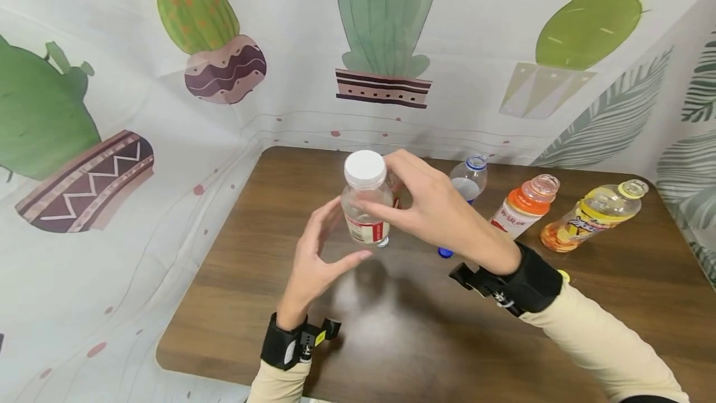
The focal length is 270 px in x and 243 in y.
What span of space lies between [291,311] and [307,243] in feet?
0.33

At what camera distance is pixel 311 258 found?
34.4 cm

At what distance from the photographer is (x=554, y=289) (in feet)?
0.84

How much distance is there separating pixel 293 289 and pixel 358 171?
0.659 feet

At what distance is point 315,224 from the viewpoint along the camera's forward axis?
35.1 centimetres

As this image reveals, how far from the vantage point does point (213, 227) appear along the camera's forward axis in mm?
605

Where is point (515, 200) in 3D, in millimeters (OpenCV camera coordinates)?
(269, -3, 474)

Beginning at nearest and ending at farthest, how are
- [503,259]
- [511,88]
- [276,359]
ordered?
1. [503,259]
2. [276,359]
3. [511,88]

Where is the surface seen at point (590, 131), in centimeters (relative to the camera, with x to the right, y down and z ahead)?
(47.9, -16.4, 56.6)

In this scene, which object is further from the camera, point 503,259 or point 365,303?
point 365,303

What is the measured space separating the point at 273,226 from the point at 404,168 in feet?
1.42

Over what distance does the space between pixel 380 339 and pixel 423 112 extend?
50.8 cm

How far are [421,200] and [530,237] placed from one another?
1.578 feet

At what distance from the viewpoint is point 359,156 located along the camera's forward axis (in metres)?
0.26

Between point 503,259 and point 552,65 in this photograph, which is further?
point 552,65

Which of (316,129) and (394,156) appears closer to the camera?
(394,156)

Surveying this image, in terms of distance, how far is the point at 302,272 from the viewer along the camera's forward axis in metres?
0.34

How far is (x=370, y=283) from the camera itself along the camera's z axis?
528 mm

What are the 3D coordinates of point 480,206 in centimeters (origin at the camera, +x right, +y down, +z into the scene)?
(31.5, 1.4, 72.3)

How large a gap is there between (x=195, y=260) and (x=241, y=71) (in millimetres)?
438

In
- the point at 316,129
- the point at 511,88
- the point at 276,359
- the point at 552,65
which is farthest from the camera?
the point at 316,129

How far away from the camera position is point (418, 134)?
64.9 centimetres

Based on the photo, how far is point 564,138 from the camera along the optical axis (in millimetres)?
590
